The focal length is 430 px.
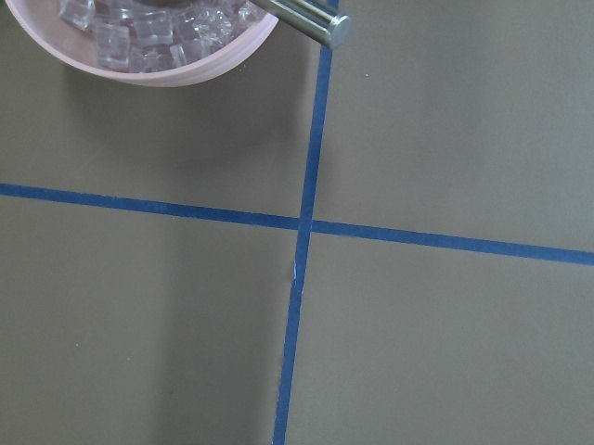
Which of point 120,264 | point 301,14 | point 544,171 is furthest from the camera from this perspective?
point 120,264

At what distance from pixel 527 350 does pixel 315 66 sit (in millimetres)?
282

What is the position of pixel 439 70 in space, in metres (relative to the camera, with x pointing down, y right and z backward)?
(-0.119, 0.112, -0.340)

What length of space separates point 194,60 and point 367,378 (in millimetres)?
274

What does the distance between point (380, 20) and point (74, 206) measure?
29.6cm

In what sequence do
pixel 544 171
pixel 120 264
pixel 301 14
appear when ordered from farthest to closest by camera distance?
pixel 120 264 > pixel 544 171 > pixel 301 14

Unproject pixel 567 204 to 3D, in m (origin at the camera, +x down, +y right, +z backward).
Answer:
(-0.013, 0.210, -0.333)

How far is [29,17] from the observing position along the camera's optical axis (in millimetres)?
274

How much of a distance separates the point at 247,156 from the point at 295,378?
0.186m

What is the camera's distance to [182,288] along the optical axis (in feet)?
1.165

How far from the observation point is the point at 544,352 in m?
0.334

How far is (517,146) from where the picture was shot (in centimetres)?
33.6

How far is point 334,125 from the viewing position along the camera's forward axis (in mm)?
346

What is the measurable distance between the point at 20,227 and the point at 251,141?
21.1 cm

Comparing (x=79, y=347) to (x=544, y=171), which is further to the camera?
(x=79, y=347)

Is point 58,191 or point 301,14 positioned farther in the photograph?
point 58,191

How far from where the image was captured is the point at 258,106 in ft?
1.151

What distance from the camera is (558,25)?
334 millimetres

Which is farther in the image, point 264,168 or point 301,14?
point 264,168

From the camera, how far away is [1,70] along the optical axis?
36.7 centimetres

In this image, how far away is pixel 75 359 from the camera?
1.186 feet

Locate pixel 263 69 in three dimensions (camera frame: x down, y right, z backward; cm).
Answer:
(-12.4, -2.9, -35.1)

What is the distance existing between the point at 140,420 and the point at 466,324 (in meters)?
0.278
